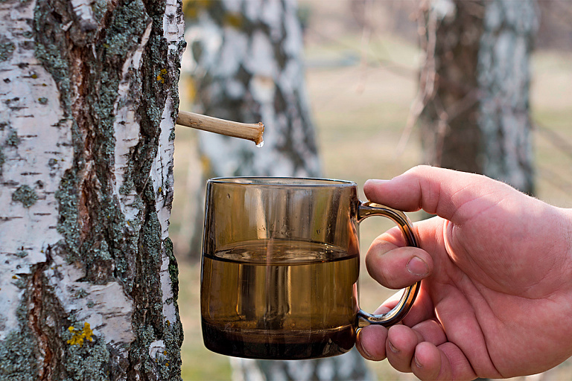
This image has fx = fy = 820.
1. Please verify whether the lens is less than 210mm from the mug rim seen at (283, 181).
nope
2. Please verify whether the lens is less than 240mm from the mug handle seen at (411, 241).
nope
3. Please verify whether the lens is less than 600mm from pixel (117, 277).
yep
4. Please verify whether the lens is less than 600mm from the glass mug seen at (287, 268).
yep
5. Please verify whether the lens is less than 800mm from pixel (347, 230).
yep
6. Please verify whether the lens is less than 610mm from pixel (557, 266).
yep
